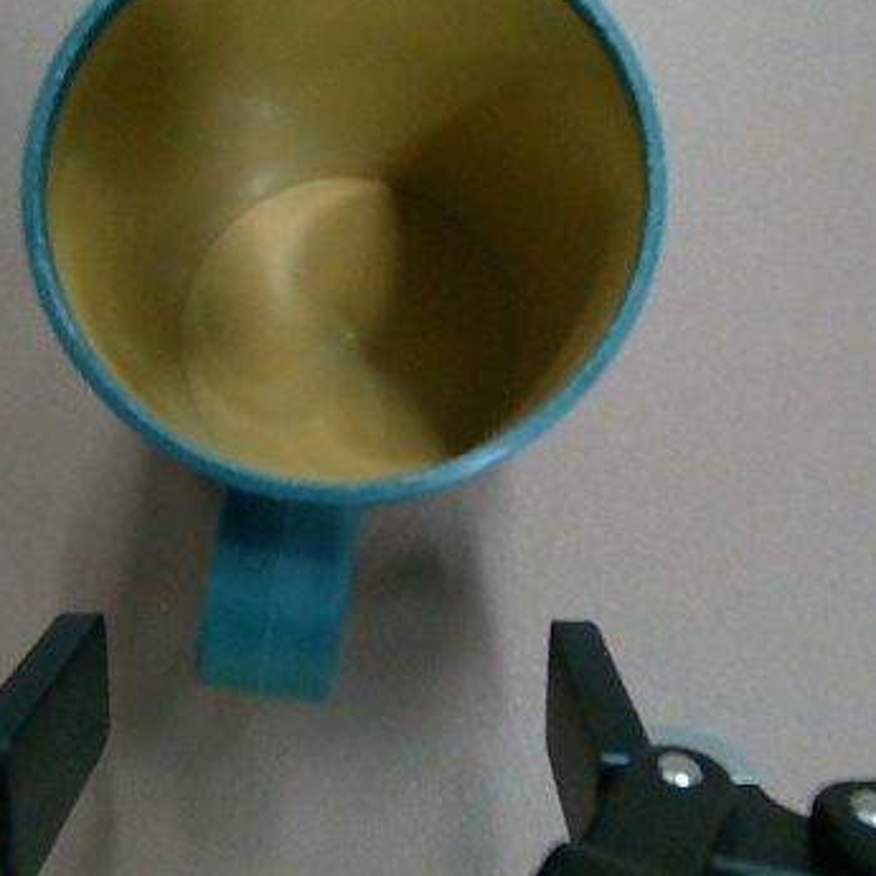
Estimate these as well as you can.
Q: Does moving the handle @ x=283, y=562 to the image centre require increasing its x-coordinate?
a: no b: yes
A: b
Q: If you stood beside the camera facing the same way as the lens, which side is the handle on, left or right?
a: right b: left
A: b
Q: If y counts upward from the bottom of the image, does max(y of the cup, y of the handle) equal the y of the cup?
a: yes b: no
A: a
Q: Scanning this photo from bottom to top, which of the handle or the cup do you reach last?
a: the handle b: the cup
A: b
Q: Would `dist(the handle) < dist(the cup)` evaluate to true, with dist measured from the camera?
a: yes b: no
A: a
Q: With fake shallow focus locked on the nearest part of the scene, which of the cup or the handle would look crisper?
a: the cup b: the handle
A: b
